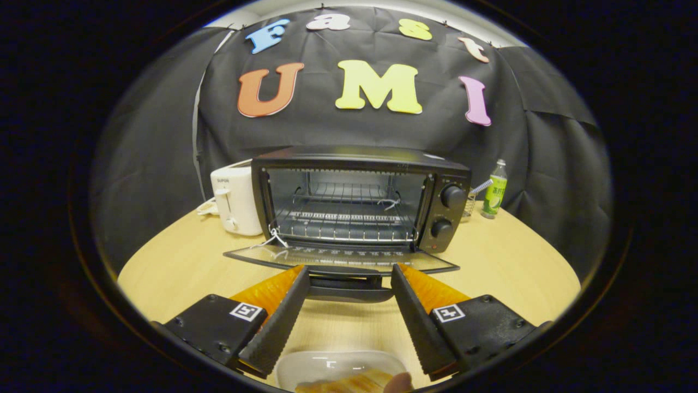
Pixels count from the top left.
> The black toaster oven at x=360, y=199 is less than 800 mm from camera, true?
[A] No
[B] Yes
[B] Yes
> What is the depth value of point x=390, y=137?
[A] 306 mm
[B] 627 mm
[B] 627 mm
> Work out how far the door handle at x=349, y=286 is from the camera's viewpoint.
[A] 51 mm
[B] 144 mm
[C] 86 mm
[B] 144 mm
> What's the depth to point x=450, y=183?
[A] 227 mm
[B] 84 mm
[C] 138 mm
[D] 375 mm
[A] 227 mm
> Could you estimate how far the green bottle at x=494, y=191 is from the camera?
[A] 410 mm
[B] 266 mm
[A] 410 mm
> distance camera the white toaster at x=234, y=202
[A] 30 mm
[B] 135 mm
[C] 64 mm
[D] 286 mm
[D] 286 mm
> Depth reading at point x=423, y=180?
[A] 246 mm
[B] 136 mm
[A] 246 mm
